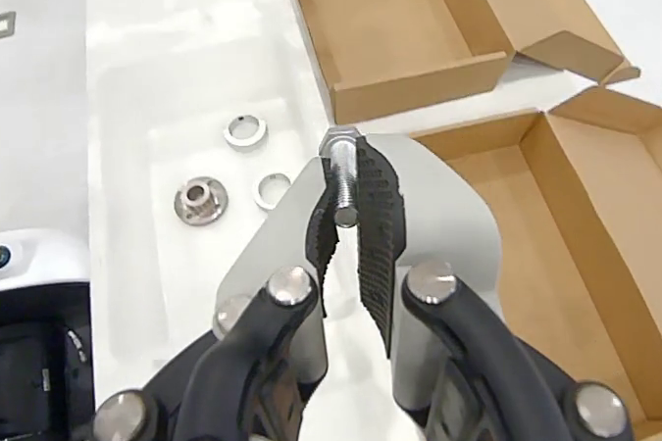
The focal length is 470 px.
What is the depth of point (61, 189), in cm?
128.0
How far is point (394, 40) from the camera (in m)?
0.628
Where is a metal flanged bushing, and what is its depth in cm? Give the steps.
Location: (198, 200)
Endpoints: (186, 183), (216, 220)
Apparent size = √((216 - 186)² + (220 - 183)²) = 48 px
Physical size ≈ 5.0 cm
Depth = focal length · physical size / apparent size = 470 · 5.0 / 48 = 49.0 cm
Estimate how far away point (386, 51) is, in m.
0.618
